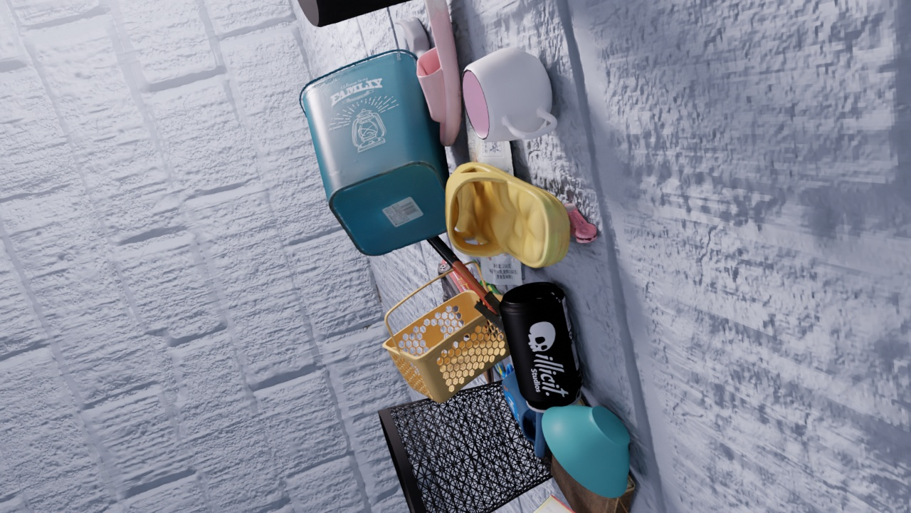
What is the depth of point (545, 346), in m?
0.764
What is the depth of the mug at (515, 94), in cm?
64.3
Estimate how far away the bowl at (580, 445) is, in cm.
73.2
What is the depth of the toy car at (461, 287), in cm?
120.7
